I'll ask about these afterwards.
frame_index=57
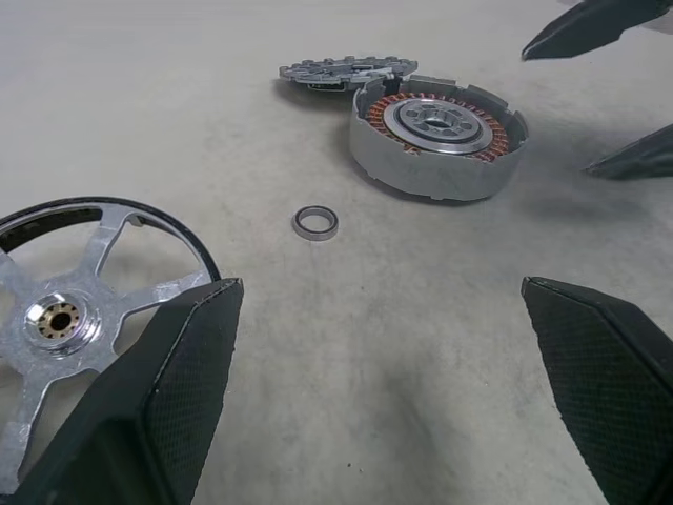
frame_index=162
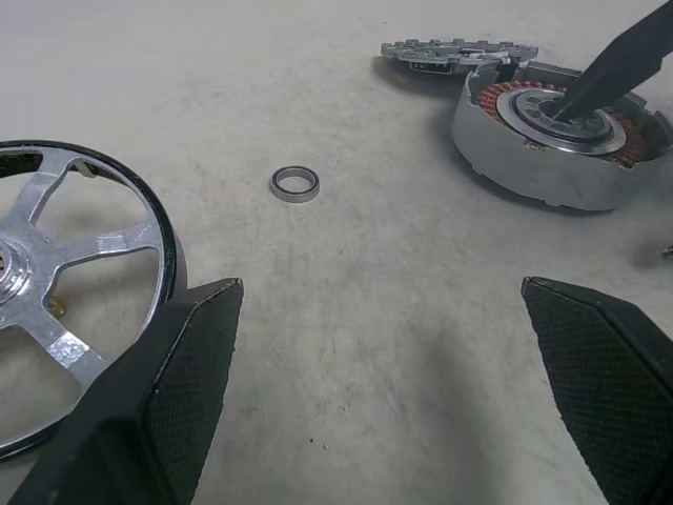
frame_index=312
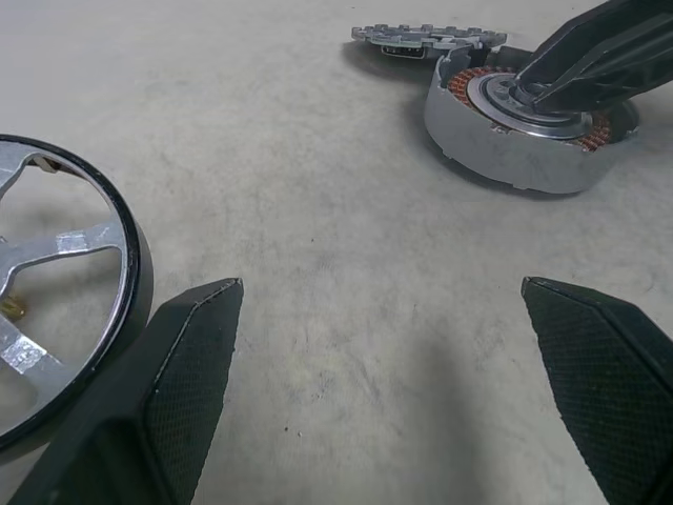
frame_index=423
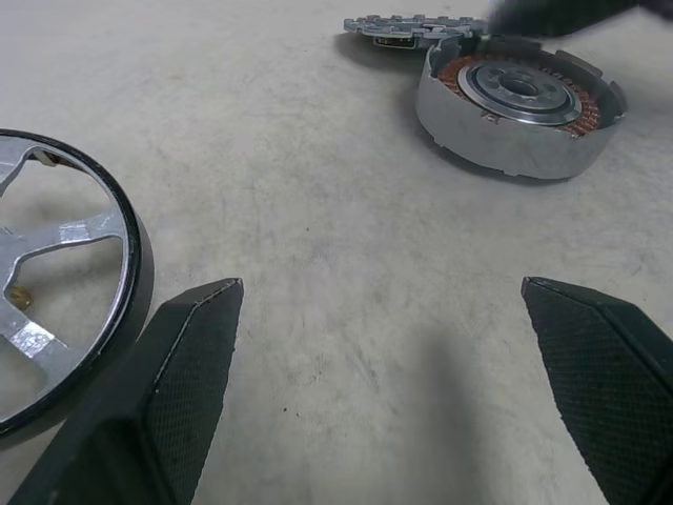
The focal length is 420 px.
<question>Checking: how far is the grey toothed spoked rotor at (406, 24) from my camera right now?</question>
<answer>21 cm</answer>
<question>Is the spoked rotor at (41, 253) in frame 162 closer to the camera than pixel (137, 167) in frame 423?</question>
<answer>yes</answer>
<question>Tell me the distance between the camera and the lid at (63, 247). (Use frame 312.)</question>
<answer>8 cm</answer>
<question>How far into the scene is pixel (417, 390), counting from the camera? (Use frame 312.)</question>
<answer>10 cm</answer>
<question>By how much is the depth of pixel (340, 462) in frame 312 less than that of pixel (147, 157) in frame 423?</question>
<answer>6 cm</answer>
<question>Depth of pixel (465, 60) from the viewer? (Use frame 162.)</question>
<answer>20 cm</answer>
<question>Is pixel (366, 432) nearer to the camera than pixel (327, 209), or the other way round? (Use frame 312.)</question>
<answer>pixel (366, 432)</answer>
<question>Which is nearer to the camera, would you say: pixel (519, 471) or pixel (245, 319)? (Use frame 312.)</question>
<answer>pixel (519, 471)</answer>
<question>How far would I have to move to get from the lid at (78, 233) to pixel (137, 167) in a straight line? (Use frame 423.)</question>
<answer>6 cm</answer>
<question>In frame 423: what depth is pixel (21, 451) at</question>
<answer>8 cm</answer>
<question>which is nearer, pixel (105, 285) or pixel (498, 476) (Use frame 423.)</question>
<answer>pixel (498, 476)</answer>
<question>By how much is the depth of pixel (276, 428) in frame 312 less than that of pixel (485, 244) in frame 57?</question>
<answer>7 cm</answer>
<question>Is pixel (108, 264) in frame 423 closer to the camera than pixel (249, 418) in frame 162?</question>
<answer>no</answer>
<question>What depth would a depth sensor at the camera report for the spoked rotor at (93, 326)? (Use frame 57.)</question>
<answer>9 cm</answer>
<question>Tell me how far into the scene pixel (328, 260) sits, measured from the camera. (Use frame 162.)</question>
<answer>13 cm</answer>
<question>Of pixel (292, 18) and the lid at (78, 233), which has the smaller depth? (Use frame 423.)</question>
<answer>the lid at (78, 233)</answer>
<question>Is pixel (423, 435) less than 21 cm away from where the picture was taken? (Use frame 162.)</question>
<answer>yes</answer>
